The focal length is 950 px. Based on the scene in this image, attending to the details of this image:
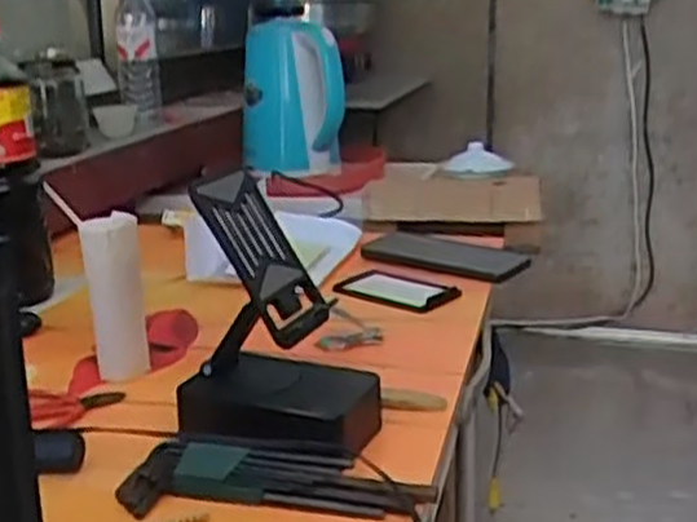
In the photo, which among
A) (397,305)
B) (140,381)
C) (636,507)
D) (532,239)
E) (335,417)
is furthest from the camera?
(636,507)

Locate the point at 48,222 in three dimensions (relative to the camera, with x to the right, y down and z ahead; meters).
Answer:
(-0.292, -0.037, 0.910)

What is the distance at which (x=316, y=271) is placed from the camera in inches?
40.08

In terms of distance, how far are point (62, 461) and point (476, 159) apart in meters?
0.832

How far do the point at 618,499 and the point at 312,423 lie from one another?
1.074m

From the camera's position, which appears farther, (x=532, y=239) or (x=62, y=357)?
(x=532, y=239)

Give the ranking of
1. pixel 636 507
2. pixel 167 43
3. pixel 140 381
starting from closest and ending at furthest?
pixel 140 381 → pixel 636 507 → pixel 167 43

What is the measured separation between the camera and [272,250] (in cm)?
60.8

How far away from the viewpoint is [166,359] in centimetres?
76.3

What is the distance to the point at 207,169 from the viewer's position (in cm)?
150.1

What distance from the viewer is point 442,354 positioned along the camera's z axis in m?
0.755

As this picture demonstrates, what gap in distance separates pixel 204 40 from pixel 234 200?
4.990 ft

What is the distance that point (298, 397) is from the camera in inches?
23.27

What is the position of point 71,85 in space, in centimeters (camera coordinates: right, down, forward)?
(-34.0, -21.5, 114.7)

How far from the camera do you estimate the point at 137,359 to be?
74.1 cm

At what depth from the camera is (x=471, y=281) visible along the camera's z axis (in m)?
0.920

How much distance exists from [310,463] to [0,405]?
33.6 cm

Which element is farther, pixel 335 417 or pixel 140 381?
pixel 140 381

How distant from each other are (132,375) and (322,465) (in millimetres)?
246

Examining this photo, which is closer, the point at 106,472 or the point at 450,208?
the point at 106,472

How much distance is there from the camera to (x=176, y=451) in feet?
1.873

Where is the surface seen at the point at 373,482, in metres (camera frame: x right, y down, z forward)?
(0.014, 0.127, 0.543)

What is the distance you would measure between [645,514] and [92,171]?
3.242ft
